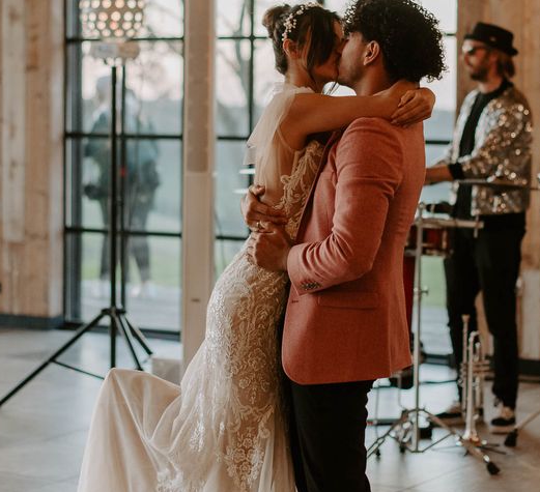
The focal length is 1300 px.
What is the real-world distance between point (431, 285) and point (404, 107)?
342 inches

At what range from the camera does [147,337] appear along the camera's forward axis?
28.9 feet

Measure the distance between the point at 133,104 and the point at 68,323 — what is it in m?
1.65

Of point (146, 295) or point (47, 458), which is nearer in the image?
point (47, 458)

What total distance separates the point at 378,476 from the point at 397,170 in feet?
8.83

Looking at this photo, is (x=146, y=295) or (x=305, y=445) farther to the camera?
(x=146, y=295)

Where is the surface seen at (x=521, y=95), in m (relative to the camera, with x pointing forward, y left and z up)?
(5.86, -1.15, 0.68)

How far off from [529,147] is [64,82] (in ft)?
14.1

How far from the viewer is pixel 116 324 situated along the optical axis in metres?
6.77

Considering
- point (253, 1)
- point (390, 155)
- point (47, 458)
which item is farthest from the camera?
point (253, 1)

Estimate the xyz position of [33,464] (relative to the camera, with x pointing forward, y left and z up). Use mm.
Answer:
(5358, 968, -896)

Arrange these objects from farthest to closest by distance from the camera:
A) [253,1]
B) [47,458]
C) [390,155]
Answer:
[253,1] → [47,458] → [390,155]

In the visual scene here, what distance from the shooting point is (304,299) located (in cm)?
279

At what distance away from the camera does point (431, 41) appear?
2.82 m

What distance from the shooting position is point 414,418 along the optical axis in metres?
5.52

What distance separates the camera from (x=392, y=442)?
5737 millimetres

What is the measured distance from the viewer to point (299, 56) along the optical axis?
3.06 metres

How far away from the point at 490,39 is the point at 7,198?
445 centimetres

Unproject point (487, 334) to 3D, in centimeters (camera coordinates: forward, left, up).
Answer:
(743, -125, -51)

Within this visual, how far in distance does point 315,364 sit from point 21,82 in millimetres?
6785

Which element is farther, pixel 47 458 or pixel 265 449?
pixel 47 458

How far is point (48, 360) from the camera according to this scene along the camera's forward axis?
21.6 ft

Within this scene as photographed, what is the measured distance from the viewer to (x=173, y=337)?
8710 millimetres
